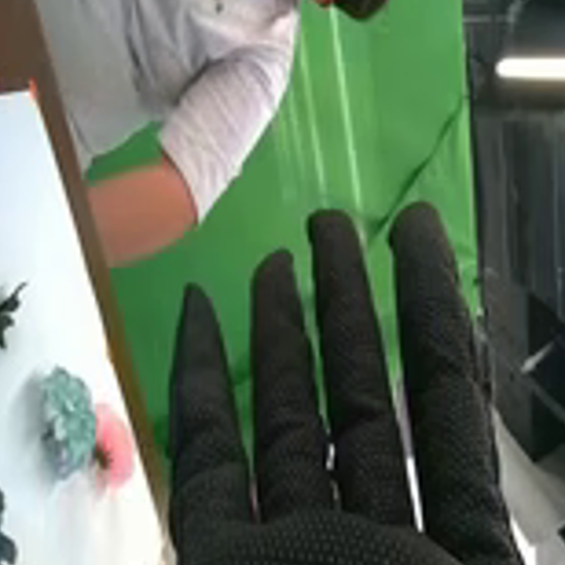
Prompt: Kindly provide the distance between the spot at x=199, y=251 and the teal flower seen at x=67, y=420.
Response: about 0.97 m

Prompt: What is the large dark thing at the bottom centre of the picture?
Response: It is a black robotic hand or gloved hand with textured fingers pointing upward.

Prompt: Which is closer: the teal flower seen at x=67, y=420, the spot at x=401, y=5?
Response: the teal flower seen at x=67, y=420

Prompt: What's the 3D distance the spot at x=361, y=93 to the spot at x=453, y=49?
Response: about 0.34 m

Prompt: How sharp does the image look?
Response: Somewhat soft and blurry.

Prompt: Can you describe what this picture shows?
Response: A black textured hand reaches up in front of a green backdrop, with a person in a light-coloured top nearby and a white surface holding flower-like objects on the left.

